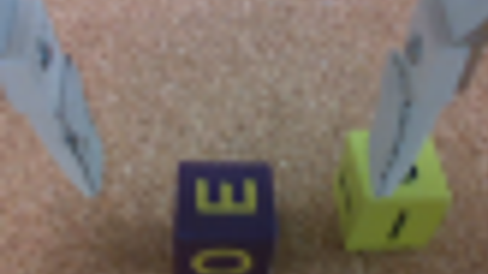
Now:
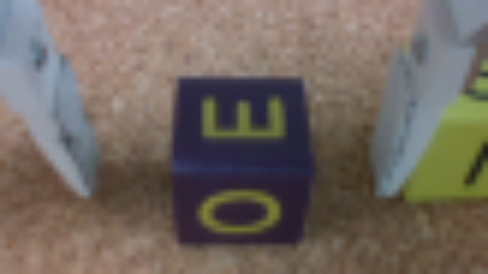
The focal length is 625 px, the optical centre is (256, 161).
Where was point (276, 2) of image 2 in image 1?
[252, 82]
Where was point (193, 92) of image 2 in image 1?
[189, 174]
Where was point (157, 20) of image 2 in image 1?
[157, 98]
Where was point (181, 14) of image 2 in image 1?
[176, 92]
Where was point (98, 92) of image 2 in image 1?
[112, 159]
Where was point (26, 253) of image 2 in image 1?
out of view
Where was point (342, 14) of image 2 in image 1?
[304, 93]
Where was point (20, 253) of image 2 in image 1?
out of view
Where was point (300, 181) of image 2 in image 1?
[265, 241]
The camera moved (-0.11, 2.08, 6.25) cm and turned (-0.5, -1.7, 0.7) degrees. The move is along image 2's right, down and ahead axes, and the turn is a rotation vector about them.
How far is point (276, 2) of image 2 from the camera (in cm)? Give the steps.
Match in image 1: (252, 82)
Lens distortion: small
Without the rotation = (252, 82) rotated by (0.5, 1.7, -0.7) degrees = (270, 76)
Parallax in y = 76 − 2 = 74 px
Pixels from centre = 76 − 161 = -85 px
Depth = (focal length × move down − pixels from centre × move ahead) / parallax = (625 × 2.08 − (-85) × 6.25) / 74 = (1300 − (-531.25)) / 74 = 1831.25 / 74 = 24.7 cm
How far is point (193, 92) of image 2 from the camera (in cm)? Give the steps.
Match in image 1: (189, 174)
Lens distortion: small
Without the rotation = (189, 174) rotated by (0.5, 1.7, -0.7) degrees = (208, 169)
Parallax in y = 169 − 92 = 77 px
Pixels from centre = 169 − 161 = 8 px
Depth = (focal length × move down − pixels from centre × move ahead) / parallax = (625 × 2.08 − 8 × 6.25) / 77 = (1300 − 50) / 77 = 1250 / 77 = 16.2 cm
